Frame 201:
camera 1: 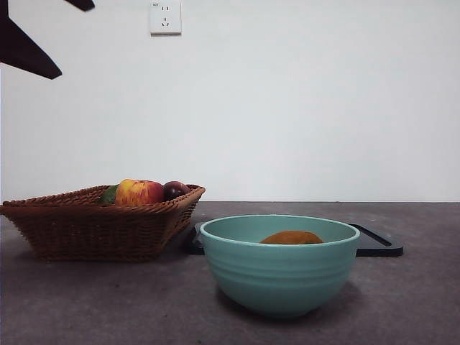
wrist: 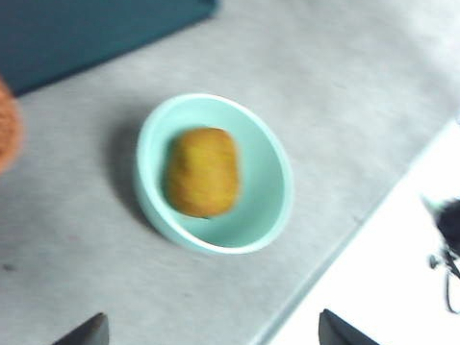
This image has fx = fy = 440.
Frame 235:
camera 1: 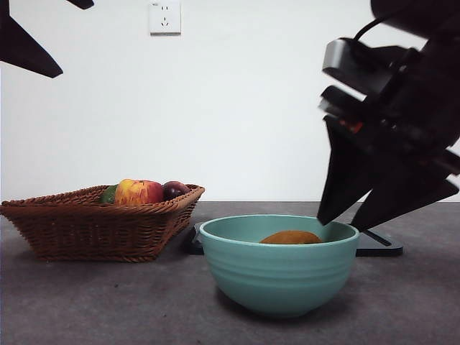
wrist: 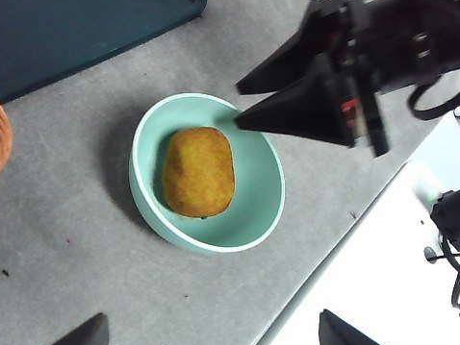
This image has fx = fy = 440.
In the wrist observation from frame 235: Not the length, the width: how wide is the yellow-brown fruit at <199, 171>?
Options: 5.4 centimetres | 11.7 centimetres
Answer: 5.4 centimetres
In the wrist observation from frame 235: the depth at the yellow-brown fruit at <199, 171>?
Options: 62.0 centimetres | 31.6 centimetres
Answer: 31.6 centimetres
